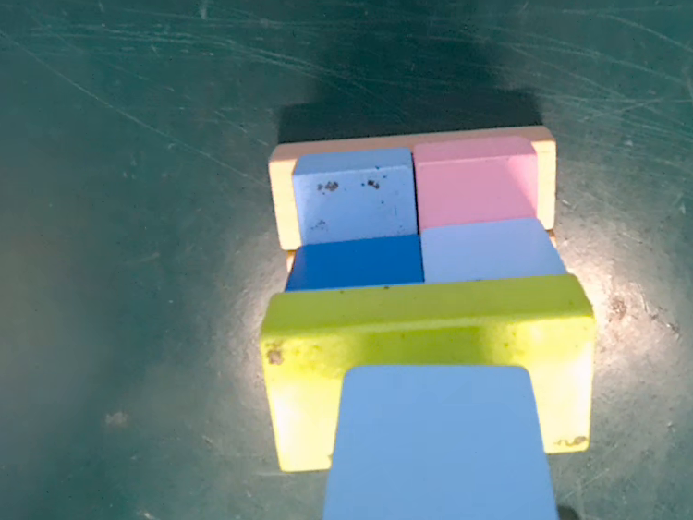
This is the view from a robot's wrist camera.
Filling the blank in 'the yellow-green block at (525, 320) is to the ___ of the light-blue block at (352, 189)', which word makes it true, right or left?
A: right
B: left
A: right
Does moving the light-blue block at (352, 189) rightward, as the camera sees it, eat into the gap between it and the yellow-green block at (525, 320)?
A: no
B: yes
B: yes
